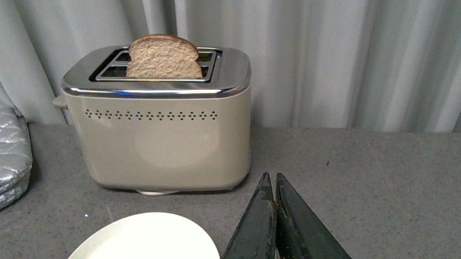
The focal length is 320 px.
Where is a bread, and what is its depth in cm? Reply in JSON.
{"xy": [163, 58], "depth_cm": 42.4}
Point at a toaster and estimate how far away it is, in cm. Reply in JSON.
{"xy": [159, 123], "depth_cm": 40.9}
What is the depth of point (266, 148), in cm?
58.3
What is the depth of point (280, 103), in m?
0.64
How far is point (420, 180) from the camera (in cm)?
50.6
